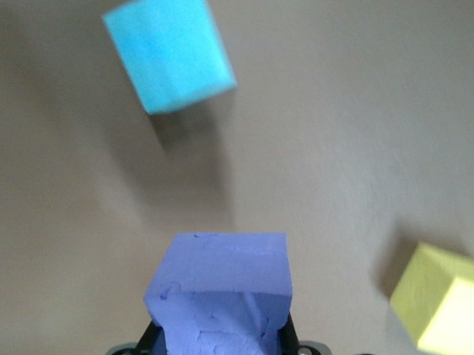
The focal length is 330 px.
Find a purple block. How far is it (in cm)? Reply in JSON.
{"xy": [219, 293], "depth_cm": 13.3}
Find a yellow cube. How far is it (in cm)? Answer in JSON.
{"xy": [454, 307], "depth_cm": 24.0}
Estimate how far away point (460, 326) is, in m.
0.245
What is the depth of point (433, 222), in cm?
28.2
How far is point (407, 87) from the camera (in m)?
0.250
